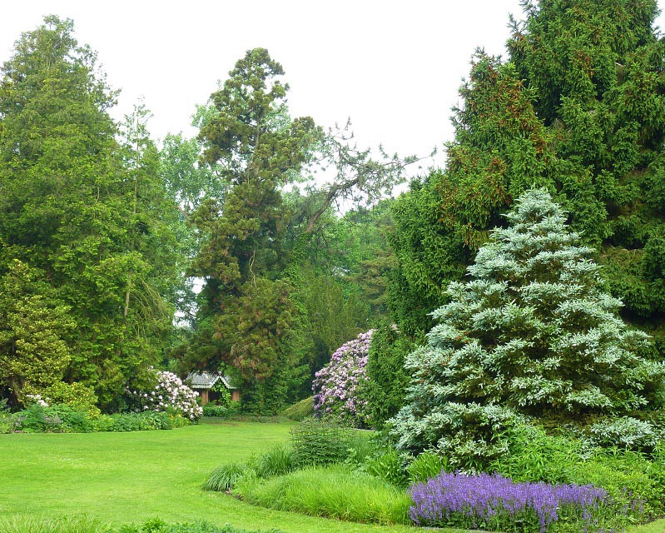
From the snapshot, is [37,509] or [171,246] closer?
[37,509]

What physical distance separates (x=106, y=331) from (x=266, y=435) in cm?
753

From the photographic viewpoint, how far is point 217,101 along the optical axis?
3453 cm

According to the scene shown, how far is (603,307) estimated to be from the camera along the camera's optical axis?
378 inches

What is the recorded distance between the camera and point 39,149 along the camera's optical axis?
2428cm

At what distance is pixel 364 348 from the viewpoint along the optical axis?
26172mm

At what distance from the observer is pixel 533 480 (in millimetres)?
7684

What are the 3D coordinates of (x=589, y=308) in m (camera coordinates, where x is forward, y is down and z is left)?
(8.92, 0.56, -3.43)

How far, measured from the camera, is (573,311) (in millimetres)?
9109

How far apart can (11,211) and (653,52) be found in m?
21.2

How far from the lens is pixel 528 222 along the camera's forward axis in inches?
400

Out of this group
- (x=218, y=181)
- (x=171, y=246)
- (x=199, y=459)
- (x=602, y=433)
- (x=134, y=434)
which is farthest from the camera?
(x=218, y=181)

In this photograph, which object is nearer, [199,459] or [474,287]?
[474,287]

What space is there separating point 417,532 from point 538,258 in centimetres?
433

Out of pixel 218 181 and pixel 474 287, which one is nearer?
pixel 474 287

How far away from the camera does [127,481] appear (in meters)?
11.2

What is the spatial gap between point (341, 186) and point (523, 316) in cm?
2782

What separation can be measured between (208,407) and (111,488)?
29.9m

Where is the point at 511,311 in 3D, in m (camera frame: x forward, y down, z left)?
(9.10, 0.61, -2.44)

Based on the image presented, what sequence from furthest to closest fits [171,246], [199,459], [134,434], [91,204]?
[171,246] > [91,204] > [134,434] > [199,459]

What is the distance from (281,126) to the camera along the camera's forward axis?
162 feet

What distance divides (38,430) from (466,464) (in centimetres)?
1578

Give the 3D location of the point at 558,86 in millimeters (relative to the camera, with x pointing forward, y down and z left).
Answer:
(12070, -3255, -4089)
